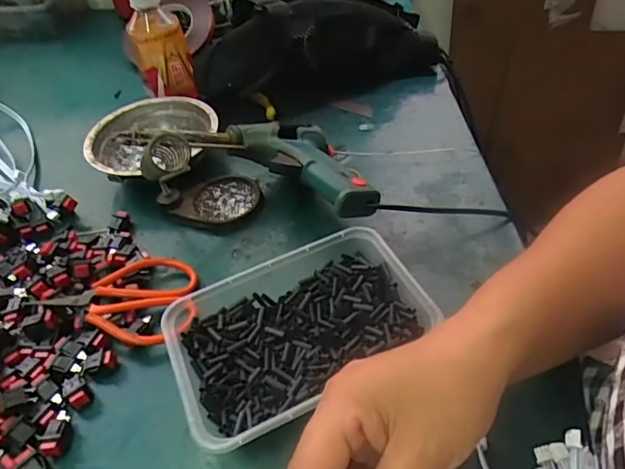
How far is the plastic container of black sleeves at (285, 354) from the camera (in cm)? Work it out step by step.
Edges: (182, 402), (417, 281)
True size ≈ 18.0 cm
Size in pixels = √((417 - 182)² + (402 - 281)²) = 264 px
Focal length ≈ 480 px
Depth = focal length × true size / size in pixels = 480 × 18.0 / 264 = 32.7 cm
